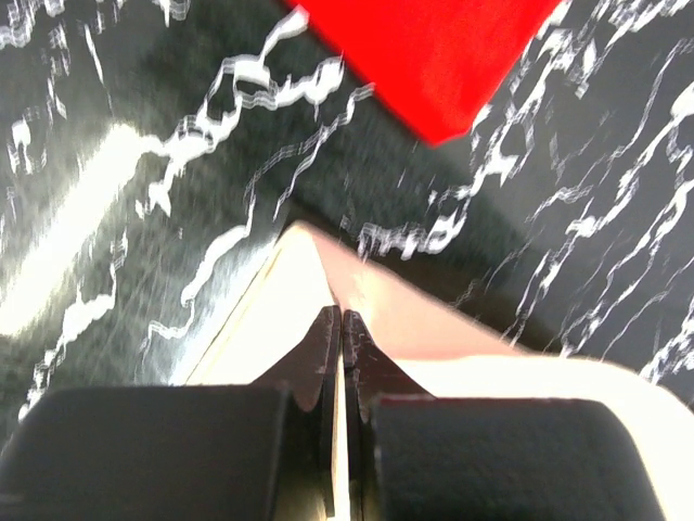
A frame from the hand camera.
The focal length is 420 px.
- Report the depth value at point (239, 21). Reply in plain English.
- Its depth is about 184mm.
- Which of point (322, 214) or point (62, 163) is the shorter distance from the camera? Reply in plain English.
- Point (62, 163) is closer to the camera.
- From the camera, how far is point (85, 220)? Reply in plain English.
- 191mm or so.
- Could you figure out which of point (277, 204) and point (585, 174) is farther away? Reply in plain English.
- Point (585, 174) sits farther back.
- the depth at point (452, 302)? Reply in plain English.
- It's about 266mm away.
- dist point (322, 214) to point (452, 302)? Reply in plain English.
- My estimate is 103mm.
